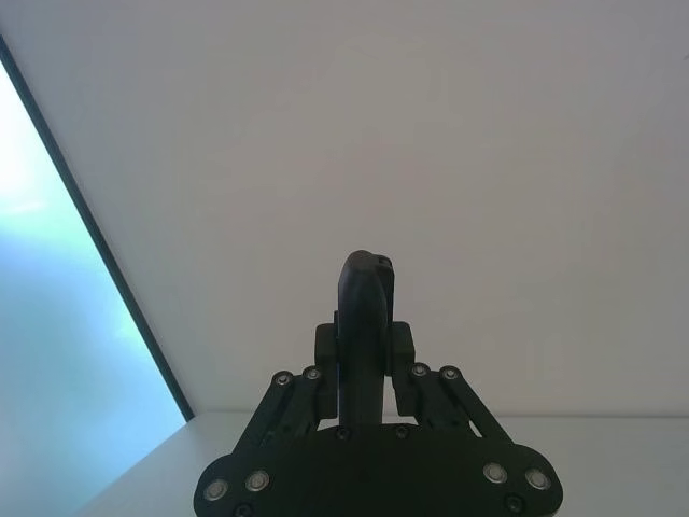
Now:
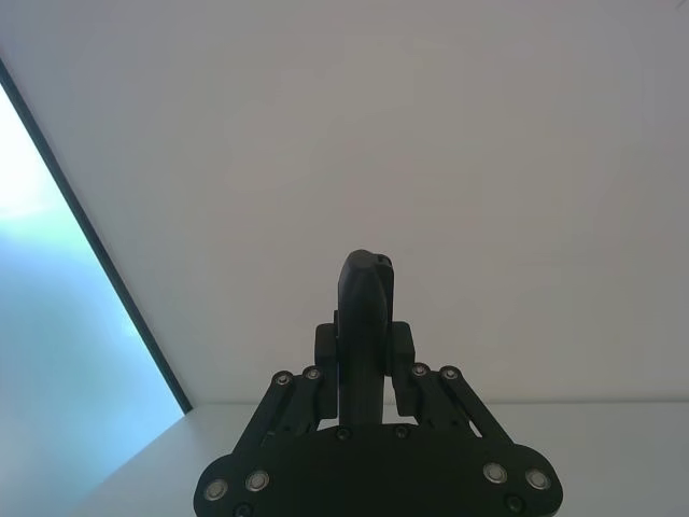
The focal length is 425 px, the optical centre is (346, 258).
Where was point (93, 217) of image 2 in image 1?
[97, 216]
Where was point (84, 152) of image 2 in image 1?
[93, 151]
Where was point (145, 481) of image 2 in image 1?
[146, 486]
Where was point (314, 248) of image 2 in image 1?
[330, 258]
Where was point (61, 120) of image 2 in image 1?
[71, 117]
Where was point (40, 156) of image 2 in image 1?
[46, 153]
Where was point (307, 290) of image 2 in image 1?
[319, 299]
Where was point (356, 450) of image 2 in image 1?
on the gripper
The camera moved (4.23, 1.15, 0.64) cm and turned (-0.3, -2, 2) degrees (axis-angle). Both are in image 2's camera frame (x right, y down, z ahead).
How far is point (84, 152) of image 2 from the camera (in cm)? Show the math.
Match in image 1: (93, 151)
Lens distortion: small
With the camera's turn undone = (93, 151) rotated by (0.3, 2, -2) degrees = (109, 159)
Parallax in x = 109 − 84 = 25 px
Pixels from centre = 109 − 346 = -237 px
Depth = (focal length × move right − pixels from centre × move ahead) ÷ parallax = (425 × 4.23 − (-237) × 0.64) ÷ 25 = (1797.75 − (-151.68)) ÷ 25 = 1949.43 ÷ 25 = 78.0 cm
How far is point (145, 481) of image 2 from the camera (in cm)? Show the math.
Match in image 1: (146, 486)
Lens distortion: small
With the camera's turn undone = (146, 486) rotated by (0.3, 2, -2) degrees = (172, 486)
Parallax in x = 172 − 145 = 27 px
Pixels from centre = 172 − 346 = -174 px
Depth = (focal length × move right − pixels from centre × move ahead) ÷ parallax = (425 × 4.23 − (-174) × 0.64) ÷ 27 = (1797.75 − (-111.36)) ÷ 27 = 1909.11 ÷ 27 = 70.7 cm
